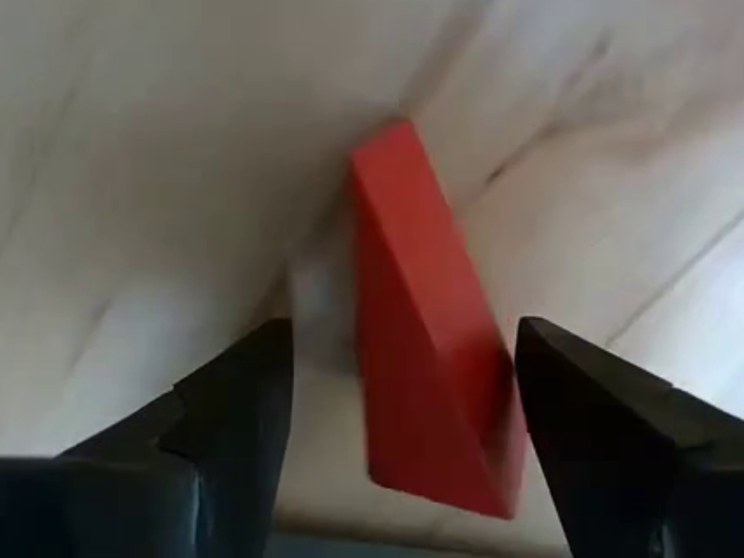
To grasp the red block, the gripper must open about 3cm.
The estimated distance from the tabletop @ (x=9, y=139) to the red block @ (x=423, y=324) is 8cm.
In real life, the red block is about 7cm long.
